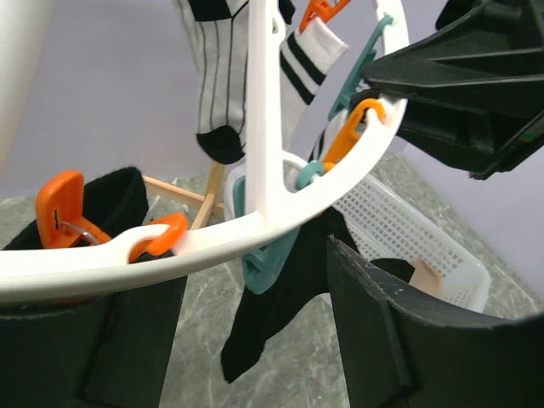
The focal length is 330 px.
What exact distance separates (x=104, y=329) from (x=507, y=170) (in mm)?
207

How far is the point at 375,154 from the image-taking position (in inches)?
5.15

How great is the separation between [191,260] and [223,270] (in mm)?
467

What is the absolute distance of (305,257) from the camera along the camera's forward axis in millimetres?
223

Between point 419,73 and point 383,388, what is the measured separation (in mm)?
138

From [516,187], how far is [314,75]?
70.6 cm

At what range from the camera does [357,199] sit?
67.9 cm

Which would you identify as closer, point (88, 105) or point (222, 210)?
point (88, 105)

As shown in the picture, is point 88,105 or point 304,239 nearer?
point 304,239

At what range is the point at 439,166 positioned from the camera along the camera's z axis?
2.946 ft

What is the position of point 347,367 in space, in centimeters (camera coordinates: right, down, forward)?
(2.4, 5.1, 10.5)

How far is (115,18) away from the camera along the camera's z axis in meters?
0.409

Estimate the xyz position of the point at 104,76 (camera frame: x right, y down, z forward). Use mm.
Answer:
(-230, -178, 455)

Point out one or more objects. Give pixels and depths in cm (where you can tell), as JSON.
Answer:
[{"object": "teal clip", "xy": [263, 255], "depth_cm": 14.8}, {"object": "black sock", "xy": [272, 315]}, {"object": "orange clip", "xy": [64, 217]}]

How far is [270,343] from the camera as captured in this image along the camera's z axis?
1.570 feet

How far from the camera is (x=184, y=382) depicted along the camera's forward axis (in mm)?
414

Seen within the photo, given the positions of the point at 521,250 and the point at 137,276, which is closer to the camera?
the point at 137,276

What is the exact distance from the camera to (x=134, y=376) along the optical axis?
0.089 metres
